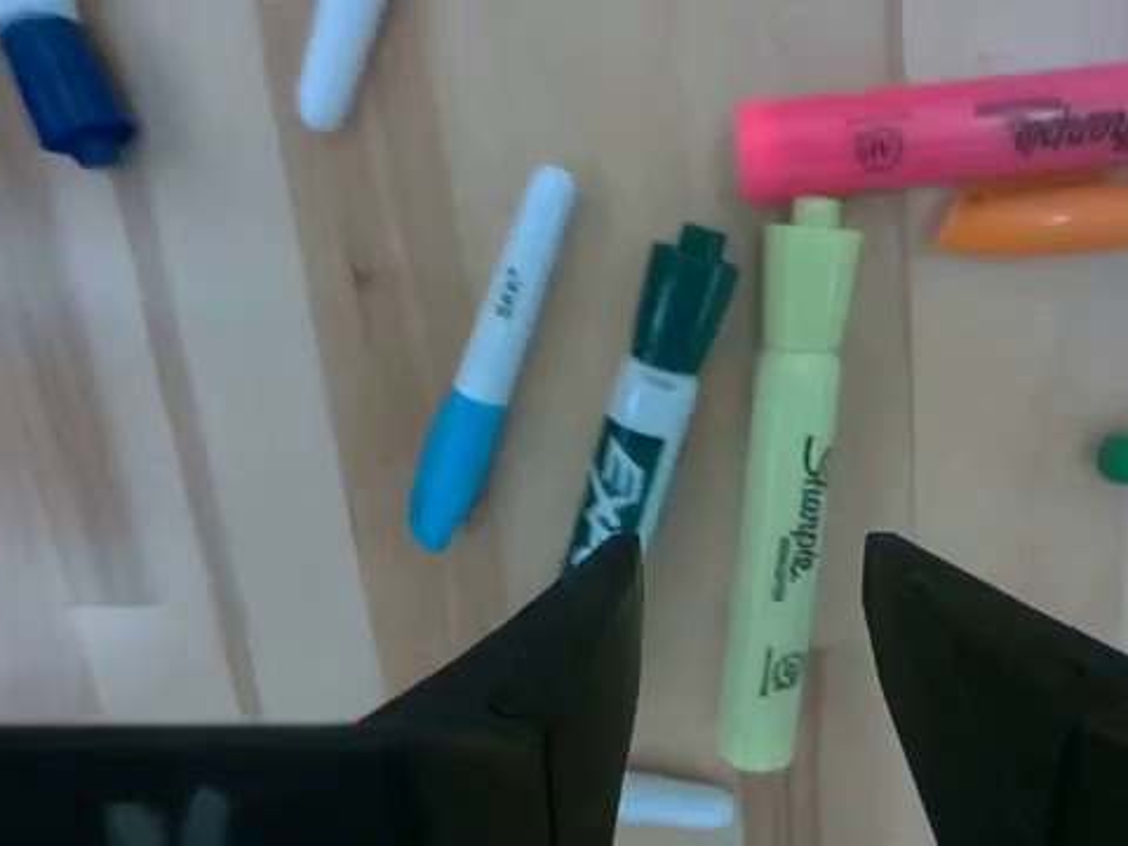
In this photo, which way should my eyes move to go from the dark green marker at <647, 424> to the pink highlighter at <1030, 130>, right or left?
right

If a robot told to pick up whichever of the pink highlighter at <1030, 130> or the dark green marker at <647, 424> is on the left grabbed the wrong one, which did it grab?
the pink highlighter

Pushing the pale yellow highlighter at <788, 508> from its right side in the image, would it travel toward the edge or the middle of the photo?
the middle

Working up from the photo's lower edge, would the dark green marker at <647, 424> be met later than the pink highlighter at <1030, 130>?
no

